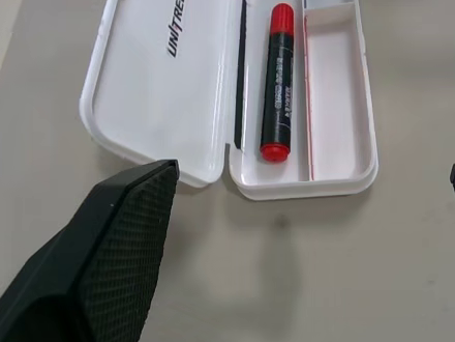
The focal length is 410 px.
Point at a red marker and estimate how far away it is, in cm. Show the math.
Location: (278, 81)
Edges: (266, 82), (292, 83)
Span in the image = √((292 - 266)² + (83 - 82)²) = 26 px
Physical span ≈ 1.7 cm
Depth = focal length · physical span / span in the image = 410 · 1.7 / 26 = 26.8 cm
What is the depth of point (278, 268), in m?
0.23
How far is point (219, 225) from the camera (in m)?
0.25
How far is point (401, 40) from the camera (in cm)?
27.9
